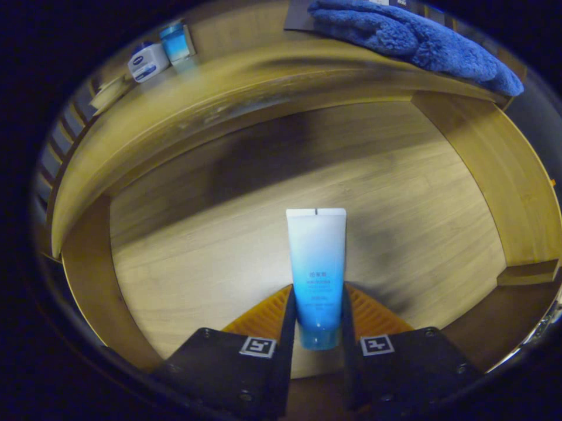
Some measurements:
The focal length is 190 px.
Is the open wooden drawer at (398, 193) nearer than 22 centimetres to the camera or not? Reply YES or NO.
YES.
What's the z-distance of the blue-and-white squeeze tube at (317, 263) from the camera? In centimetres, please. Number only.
11.8
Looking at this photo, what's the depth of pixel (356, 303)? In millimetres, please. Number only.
104
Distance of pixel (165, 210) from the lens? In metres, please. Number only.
0.204
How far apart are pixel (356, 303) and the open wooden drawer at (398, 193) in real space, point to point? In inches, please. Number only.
5.0
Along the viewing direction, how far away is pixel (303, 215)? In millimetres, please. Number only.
116
